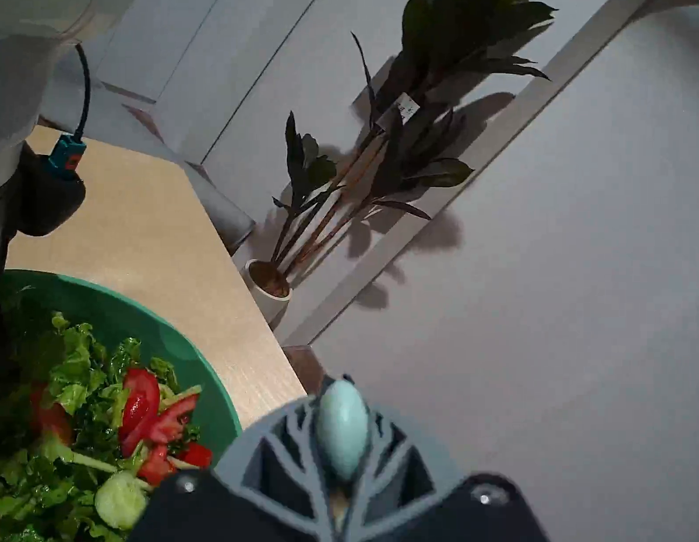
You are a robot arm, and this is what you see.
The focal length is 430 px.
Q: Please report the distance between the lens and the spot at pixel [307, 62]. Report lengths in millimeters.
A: 2040 mm
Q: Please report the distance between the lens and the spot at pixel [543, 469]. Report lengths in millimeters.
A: 1163 mm
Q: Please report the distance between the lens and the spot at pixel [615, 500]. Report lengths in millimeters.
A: 1043 mm
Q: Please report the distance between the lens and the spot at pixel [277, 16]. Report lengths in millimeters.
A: 2031 mm
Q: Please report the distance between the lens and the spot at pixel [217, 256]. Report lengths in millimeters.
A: 546 mm
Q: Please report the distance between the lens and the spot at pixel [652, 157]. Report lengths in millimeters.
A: 1222 mm
